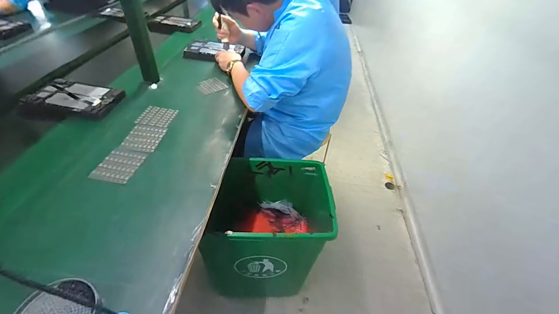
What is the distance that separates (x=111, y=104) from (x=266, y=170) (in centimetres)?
52.6

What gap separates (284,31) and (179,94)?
0.414 metres

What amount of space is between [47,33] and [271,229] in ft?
4.390

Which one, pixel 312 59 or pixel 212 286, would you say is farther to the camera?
pixel 212 286

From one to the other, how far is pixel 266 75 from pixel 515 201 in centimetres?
66.5

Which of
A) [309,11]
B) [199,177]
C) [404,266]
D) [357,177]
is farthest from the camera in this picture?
[357,177]

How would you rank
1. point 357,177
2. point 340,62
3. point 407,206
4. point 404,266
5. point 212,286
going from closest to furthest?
point 340,62
point 212,286
point 404,266
point 407,206
point 357,177

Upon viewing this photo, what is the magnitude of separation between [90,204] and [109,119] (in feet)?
0.953

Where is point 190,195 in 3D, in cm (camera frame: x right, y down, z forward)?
(-20.9, 8.9, 60.1)

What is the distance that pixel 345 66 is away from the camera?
2.920 feet

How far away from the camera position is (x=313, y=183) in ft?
2.958

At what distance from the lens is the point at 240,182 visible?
1.146 metres

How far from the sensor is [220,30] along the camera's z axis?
3.303 feet

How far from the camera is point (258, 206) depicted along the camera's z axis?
3.305 feet

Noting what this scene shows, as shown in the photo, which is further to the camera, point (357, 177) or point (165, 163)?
point (357, 177)

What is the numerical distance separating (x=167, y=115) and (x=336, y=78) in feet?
1.851

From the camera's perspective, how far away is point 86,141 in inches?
26.74

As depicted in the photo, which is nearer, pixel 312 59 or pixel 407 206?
pixel 312 59

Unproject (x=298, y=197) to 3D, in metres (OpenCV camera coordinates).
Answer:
(0.072, 0.155, 0.997)

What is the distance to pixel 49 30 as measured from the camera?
1.202 metres

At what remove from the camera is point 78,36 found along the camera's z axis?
4.070ft

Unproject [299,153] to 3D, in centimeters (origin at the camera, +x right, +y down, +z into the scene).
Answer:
(8.6, -1.4, 108.3)

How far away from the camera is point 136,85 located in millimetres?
908
